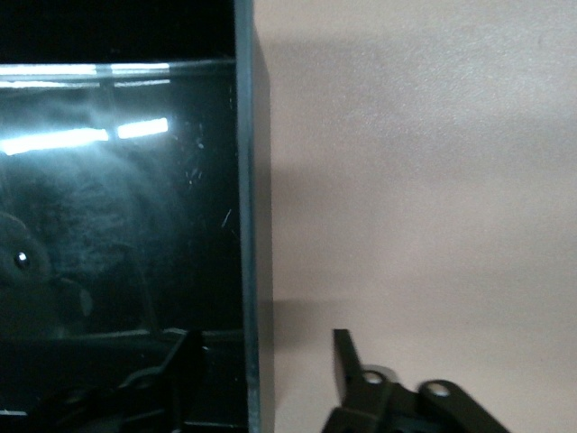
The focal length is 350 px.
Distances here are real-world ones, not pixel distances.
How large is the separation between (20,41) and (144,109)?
0.195 ft

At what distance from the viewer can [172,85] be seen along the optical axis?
19.2 cm

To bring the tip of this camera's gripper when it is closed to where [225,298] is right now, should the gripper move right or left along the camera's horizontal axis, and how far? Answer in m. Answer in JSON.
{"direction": "left", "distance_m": 0.029}

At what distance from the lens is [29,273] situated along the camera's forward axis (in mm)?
224

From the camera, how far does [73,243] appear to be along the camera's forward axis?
0.715 feet

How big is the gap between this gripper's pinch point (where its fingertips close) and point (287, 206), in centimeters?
7.7

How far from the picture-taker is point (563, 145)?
0.183 metres

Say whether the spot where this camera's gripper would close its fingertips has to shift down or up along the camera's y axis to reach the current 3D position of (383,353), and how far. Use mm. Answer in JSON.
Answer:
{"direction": "down", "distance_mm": 25}

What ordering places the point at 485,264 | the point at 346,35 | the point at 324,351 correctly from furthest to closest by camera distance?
1. the point at 324,351
2. the point at 485,264
3. the point at 346,35

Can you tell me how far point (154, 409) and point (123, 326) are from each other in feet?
0.501

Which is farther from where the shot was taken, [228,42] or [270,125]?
[270,125]

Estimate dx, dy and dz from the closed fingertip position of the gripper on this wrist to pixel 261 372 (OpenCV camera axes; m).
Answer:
(0.002, -0.011, -0.054)

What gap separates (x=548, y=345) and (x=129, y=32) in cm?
27.8

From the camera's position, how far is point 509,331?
208mm

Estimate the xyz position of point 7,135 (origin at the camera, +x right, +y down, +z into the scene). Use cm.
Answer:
(-16.8, -4.9, 20.5)

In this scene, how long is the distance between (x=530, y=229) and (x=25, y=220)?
0.302 metres

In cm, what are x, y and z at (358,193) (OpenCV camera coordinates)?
(3.8, -1.4, 19.7)

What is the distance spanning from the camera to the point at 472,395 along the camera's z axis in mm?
218

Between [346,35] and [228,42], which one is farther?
[346,35]

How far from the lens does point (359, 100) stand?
0.612 ft

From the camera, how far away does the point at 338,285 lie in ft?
0.690

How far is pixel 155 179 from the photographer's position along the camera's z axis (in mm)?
205

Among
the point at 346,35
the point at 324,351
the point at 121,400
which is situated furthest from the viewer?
the point at 324,351

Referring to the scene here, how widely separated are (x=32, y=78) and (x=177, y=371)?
18.7 centimetres

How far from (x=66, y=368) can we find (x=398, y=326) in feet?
0.725

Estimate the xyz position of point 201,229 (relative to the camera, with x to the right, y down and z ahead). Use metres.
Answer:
(-0.053, 0.007, 0.209)

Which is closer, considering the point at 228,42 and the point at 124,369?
the point at 228,42
